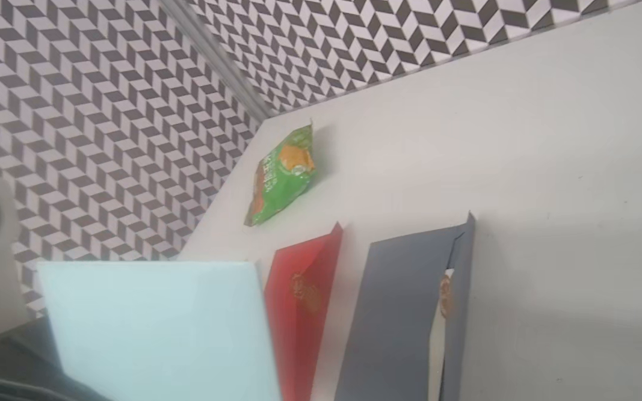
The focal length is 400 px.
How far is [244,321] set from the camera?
0.093 metres

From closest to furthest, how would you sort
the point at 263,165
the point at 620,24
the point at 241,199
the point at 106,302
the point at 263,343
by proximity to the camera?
1. the point at 263,343
2. the point at 106,302
3. the point at 620,24
4. the point at 263,165
5. the point at 241,199

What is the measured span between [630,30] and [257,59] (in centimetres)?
53.7

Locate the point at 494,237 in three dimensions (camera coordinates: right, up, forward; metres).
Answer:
(0.142, -0.032, 0.364)

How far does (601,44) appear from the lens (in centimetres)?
43.9

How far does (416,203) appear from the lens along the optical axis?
1.450ft

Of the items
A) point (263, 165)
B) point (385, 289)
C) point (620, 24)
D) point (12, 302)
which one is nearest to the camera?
point (12, 302)

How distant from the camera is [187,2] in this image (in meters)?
0.763

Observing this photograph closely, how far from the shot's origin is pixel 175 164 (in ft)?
2.485

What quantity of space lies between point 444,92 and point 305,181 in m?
0.194

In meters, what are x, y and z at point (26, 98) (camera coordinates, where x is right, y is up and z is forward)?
(-0.454, 0.147, 0.583)

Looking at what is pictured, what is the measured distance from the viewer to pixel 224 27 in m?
0.762

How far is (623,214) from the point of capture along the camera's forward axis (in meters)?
0.319

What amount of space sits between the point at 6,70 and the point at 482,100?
2.127ft

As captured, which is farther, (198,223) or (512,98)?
(198,223)

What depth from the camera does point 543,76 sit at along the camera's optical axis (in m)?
0.456

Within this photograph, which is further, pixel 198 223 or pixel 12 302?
pixel 198 223

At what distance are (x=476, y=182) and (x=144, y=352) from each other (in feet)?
1.197

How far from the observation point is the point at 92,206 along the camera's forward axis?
650 millimetres

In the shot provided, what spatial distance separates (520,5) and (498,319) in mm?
354

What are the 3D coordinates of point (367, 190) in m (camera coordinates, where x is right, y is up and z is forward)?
(0.053, 0.008, 0.502)

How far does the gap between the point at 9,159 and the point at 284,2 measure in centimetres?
47.9

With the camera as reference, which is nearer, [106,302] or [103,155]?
[106,302]
